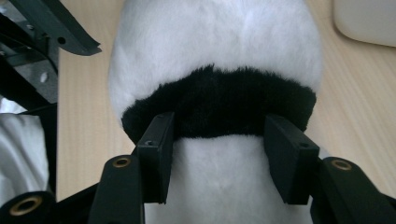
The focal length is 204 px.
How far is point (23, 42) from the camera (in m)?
1.06
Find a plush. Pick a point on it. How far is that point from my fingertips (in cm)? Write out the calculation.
Where the fingertips would meet: at (214, 123), depth ≈ 11.2 cm
Plush: at (215, 42), depth ≈ 9.8 cm
Ahead = object depth - fingertip depth = 9.8 - 11.2 = -1.4 cm
Right of the fingertips ≈ 0.0 cm
Down from the fingertips ≈ -4.0 cm
Distance = sqrt(ahead^2 + right^2 + down^2) = sqrt((-1.4)^2 + 0.0^2 + (-4.0)^2) = 4.2 cm
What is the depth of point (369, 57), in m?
0.22
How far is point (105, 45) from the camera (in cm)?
25.0
